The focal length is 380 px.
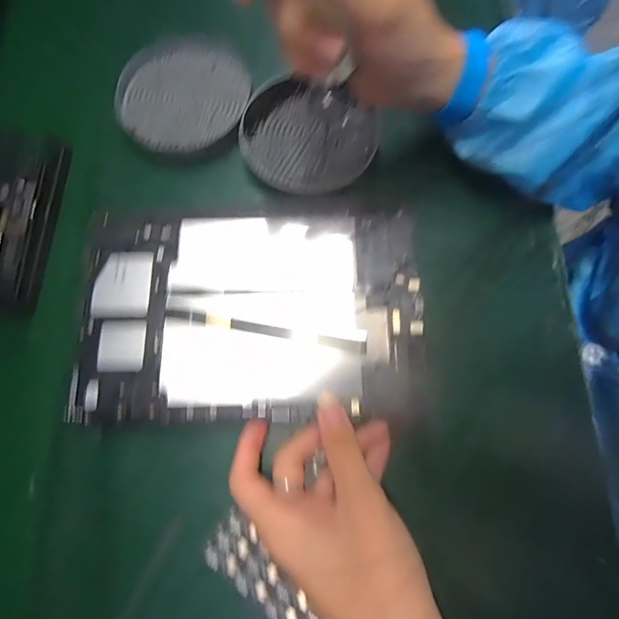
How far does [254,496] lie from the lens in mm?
220

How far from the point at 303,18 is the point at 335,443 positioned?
234 millimetres

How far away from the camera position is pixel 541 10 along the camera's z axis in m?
0.61

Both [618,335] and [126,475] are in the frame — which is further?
[126,475]

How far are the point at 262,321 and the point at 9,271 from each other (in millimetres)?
201

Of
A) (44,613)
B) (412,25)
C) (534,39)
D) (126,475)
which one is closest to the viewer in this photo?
(412,25)

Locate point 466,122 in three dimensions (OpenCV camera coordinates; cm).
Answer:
(11.1, -13.3, 26.9)

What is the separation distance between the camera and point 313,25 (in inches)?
8.05

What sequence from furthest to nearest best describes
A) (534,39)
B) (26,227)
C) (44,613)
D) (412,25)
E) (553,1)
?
(553,1)
(44,613)
(26,227)
(534,39)
(412,25)

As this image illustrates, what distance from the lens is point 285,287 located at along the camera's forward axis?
274mm

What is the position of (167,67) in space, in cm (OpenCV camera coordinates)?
(-12.7, -21.6, 34.0)

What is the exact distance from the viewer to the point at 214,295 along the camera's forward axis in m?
0.28

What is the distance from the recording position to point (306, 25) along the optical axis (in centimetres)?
20.4

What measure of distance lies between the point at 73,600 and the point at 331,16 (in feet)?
1.64

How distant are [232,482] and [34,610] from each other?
0.886ft

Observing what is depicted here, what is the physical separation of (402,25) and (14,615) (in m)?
0.53

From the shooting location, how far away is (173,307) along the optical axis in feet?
0.89

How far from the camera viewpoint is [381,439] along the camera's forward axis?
254 millimetres

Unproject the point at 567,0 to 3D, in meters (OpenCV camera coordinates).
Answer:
(0.406, -0.487, 0.600)

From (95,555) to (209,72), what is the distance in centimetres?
48.9

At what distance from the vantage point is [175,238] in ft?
0.94

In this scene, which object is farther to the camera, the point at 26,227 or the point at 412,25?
the point at 26,227
